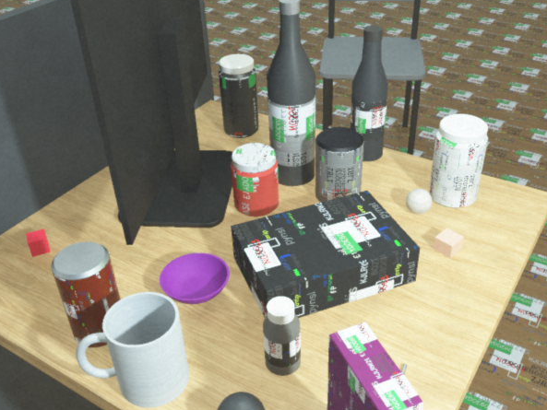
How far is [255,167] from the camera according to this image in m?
0.908

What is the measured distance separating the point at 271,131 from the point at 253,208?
0.443ft

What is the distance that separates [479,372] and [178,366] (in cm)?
141.7

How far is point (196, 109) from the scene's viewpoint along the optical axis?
1.274 m

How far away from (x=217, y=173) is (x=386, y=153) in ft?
1.011

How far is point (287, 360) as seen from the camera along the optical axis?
701mm

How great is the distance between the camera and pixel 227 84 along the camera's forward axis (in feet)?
3.613

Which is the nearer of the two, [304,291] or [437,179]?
[304,291]

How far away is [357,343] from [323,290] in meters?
0.243

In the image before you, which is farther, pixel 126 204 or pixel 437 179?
pixel 437 179

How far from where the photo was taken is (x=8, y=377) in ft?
3.464

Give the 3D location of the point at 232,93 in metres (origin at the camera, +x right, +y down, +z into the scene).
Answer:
(-0.073, -0.202, 1.108)

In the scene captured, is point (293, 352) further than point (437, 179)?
No

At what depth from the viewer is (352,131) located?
95.2 centimetres

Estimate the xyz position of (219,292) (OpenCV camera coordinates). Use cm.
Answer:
(-7.0, 11.5, 80.5)

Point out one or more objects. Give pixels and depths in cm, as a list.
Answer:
- monitor (150, 99): 83.5 cm
- bottle (370, 95): 100.8 cm
- can (338, 163): 92.3 cm
- jar (238, 95): 110.9 cm

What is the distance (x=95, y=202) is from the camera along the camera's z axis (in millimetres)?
1014

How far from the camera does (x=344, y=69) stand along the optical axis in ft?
8.418
